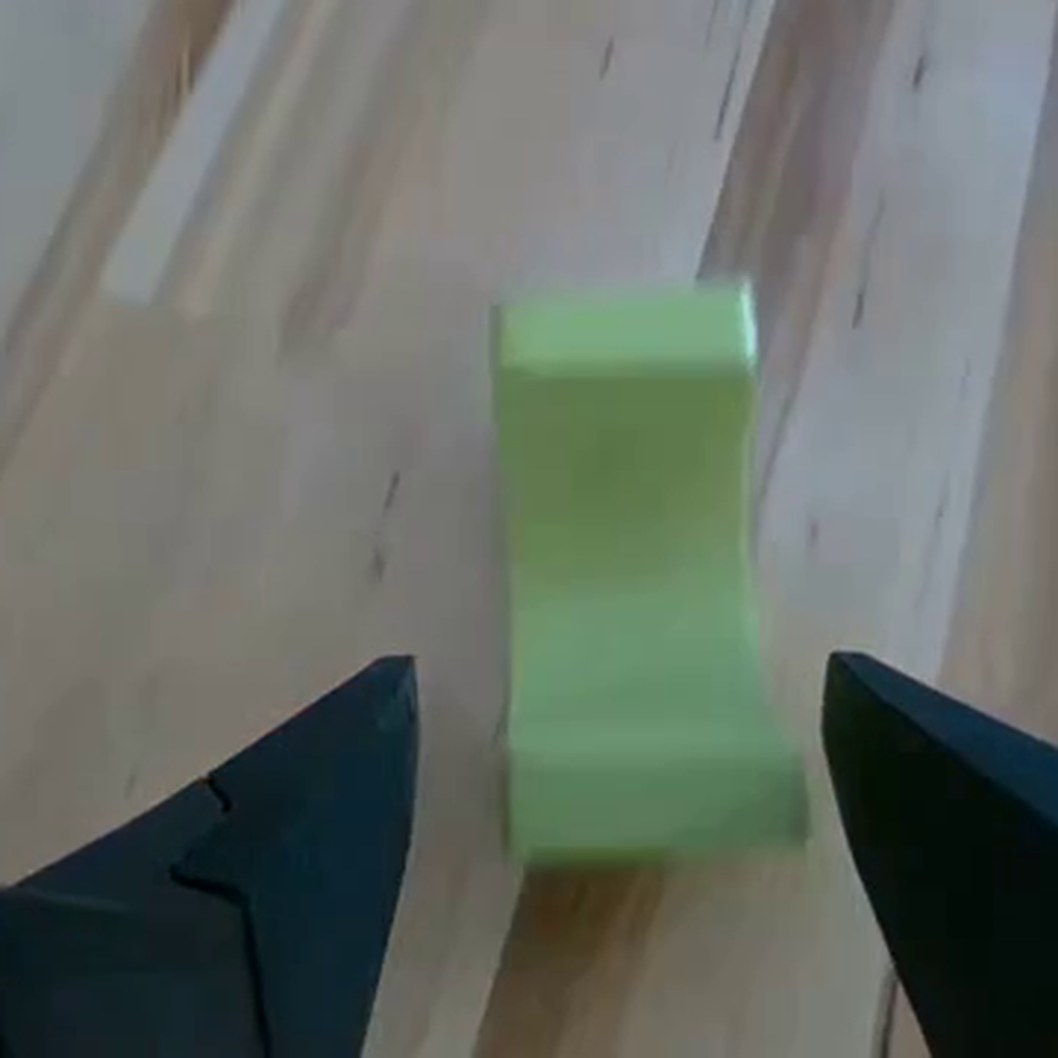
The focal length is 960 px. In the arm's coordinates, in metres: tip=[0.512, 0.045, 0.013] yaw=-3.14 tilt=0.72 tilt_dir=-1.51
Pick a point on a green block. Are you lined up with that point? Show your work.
Green block: at (656, 768)
Going straight down, the gripper lands at: (632, 695)
Offset right in the image ≈ 0.001 m
Offset up in the image ≈ -0.009 m
Image right, in the arm's axes = (cos(yaw), sin(yaw)) = (cos(-3.14), sin(-3.14)) = (-1.000, -0.002)
Image up, in the arm's axes = (-sin(yaw), cos(yaw)) = (0.002, -1.000)
Move = offset right * image right + offset up * image up = 0.001 * (-1.000, -0.002) + (-0.009) * (0.002, -1.000) = (-0.001, 0.009) m
New position = tip + move = (0.512, 0.045) + (-0.001, 0.009) = (0.511, 0.054) m
Length of the move = sqrt((-0.001)^2 + 0.009^2) = 0.009 m
Lined up (within 0.02 m)? 0.009 < 0.02, so yes
